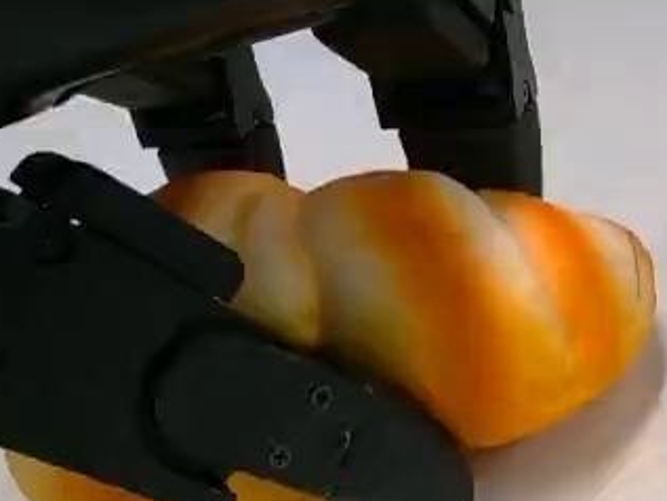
**What's the distance to point 638,184 from the camera position? [centimeters] A rough figure will do. Leave out the unit.**
21

**What distance separates point 569,394 from the camera? [centimeters] A rough figure will do. Leave out the unit.**
13

**What's the distance from my viewpoint to point 611,415? [centimeters] A rough figure will do. Leave out the unit.**
14

**Along the viewing direction, how far away is point 592,352? [centimeters] A rough figure will do. Leave out the unit.**
13

**What depth does the camera see point 531,390 at? [centimeters] A rough figure will do. Leave out the unit.**
12

